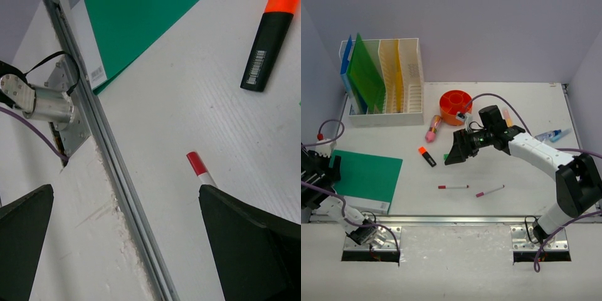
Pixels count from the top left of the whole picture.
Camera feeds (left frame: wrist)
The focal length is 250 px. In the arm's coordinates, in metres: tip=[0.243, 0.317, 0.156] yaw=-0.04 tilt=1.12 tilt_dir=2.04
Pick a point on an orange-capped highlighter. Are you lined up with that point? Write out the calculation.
Orange-capped highlighter: pixel (267, 47)
Spot straight below the gripper: (236, 179)
Offset right in the picture ≈ 0.041 m
Offset up in the picture ≈ 0.128 m
Picture right, in the arm's axes = (cos(yaw), sin(yaw)) = (cos(-0.04), sin(-0.04)) = (0.999, -0.040)
Picture up, in the arm's axes = (-sin(yaw), cos(yaw)) = (0.040, 0.999)
Move = offset right × picture right + offset up × picture up = 0.041 × (0.999, -0.040) + 0.128 × (0.040, 0.999) = (0.046, 0.126) m
Target = tip + move = (0.243, 0.317) + (0.046, 0.126) = (0.289, 0.443) m
Length of the move = √(0.046² + 0.126²) = 0.134 m
Lined up (within 0.02 m)? 0.134 ≥ 0.02, so no
